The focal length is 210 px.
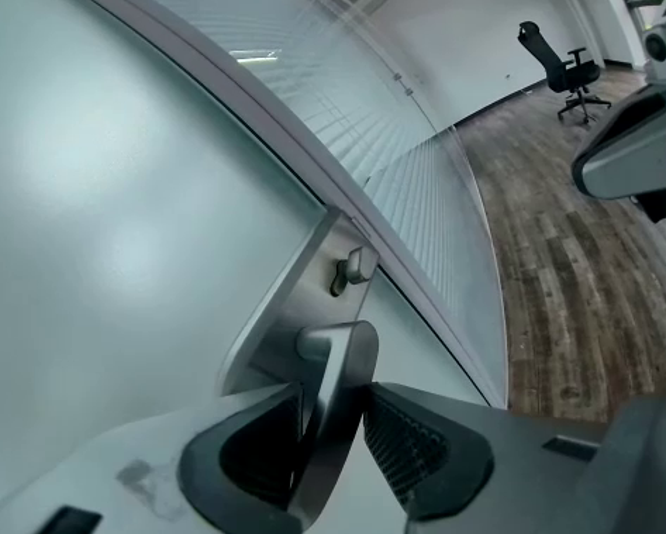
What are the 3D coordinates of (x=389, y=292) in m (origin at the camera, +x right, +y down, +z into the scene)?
(0.073, 0.033, 0.268)

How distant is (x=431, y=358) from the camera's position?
30.3 centimetres

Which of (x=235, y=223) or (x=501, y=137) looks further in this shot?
(x=501, y=137)

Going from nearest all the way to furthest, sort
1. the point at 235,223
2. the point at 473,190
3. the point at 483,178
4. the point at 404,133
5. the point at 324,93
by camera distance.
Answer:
the point at 235,223
the point at 324,93
the point at 404,133
the point at 473,190
the point at 483,178

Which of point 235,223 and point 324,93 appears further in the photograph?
point 324,93

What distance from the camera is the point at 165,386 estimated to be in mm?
95

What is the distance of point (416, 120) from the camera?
30.30 inches

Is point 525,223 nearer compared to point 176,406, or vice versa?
point 176,406

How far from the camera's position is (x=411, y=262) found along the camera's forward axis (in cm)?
27.5

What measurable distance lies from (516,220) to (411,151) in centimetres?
125.3

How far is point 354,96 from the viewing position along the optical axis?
400 mm

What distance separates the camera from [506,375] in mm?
694

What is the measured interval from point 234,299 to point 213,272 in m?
0.024

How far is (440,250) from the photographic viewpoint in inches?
17.78

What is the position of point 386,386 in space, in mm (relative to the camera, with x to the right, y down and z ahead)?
(24, 54, 86)

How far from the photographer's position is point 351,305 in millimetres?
148

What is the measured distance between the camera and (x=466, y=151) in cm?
243.9

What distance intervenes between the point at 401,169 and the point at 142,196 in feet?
1.502

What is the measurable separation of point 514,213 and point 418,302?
1.619m

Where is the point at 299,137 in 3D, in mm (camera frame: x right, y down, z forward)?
(-33, -130, 195)

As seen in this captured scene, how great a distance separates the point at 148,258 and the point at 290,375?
11.7 centimetres

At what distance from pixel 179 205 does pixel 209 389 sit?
0.425ft

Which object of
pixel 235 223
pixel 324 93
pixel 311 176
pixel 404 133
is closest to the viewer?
pixel 235 223
